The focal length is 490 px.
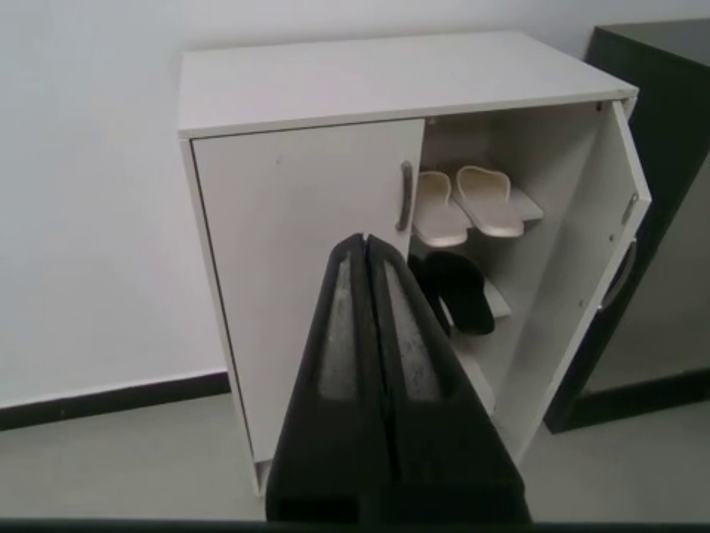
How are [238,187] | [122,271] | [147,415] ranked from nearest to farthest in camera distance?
[238,187] < [122,271] < [147,415]

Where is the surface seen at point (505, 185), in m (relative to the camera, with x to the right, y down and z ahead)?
(0.214, -0.116, 0.713)

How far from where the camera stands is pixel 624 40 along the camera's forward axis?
70.7 cm

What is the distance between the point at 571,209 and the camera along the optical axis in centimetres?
65.3

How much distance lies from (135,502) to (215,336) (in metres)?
0.344

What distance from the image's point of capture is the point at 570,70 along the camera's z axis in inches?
23.13

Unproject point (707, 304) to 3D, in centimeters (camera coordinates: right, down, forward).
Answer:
(62.7, 6.8, 89.7)

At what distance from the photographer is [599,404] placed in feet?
3.423

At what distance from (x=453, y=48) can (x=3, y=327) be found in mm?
865

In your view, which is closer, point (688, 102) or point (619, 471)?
point (688, 102)

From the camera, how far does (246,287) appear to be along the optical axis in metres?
0.558

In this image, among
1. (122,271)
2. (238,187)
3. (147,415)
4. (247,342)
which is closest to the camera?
(238,187)

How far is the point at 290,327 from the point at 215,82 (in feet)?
1.002

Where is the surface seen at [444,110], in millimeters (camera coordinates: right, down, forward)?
(87, -153, 485)

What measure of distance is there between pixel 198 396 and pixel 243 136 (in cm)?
75.7

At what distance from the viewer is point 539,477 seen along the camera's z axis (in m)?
0.985

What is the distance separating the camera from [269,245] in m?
0.529

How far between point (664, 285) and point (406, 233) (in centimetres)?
47.6

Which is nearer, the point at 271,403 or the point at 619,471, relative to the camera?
the point at 271,403

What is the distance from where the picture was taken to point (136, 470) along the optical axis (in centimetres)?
93.0

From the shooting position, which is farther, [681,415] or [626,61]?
[681,415]

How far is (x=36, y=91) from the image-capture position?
60.8cm

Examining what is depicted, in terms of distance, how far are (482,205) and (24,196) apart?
66.7 cm
